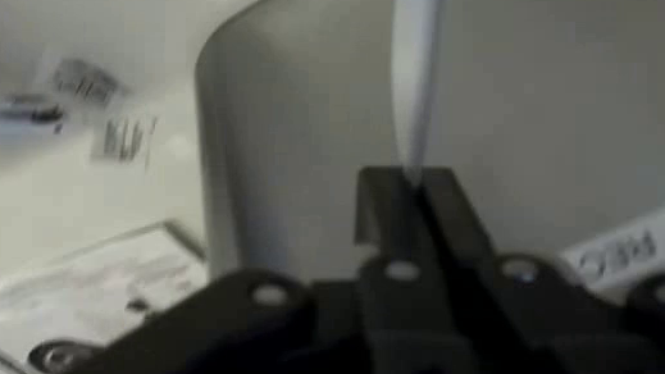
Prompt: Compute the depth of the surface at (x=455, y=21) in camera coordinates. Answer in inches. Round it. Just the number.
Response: 11

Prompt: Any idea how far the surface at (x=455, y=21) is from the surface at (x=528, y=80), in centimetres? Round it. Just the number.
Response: 3

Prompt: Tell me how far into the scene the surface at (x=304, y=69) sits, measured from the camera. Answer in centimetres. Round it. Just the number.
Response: 31

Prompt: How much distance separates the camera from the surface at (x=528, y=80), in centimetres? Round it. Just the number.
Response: 25

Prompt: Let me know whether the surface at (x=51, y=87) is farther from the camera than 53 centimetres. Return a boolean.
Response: False

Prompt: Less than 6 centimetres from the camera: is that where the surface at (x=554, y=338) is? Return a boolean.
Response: False

